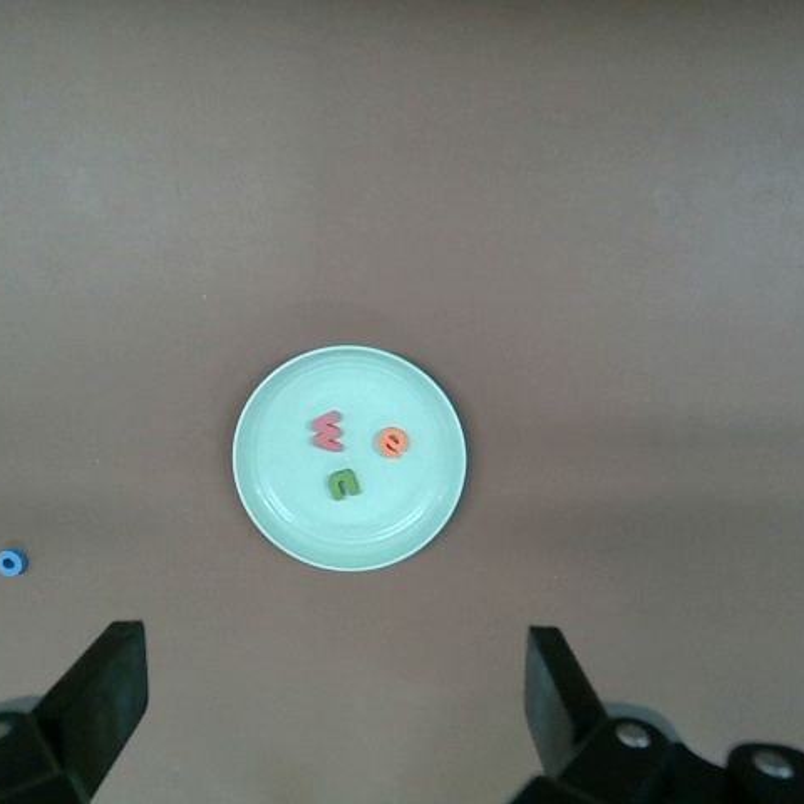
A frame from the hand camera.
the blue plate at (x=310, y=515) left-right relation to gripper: left
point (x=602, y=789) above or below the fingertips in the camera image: below
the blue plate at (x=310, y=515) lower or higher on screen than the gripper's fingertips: higher
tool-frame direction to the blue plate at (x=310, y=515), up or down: down
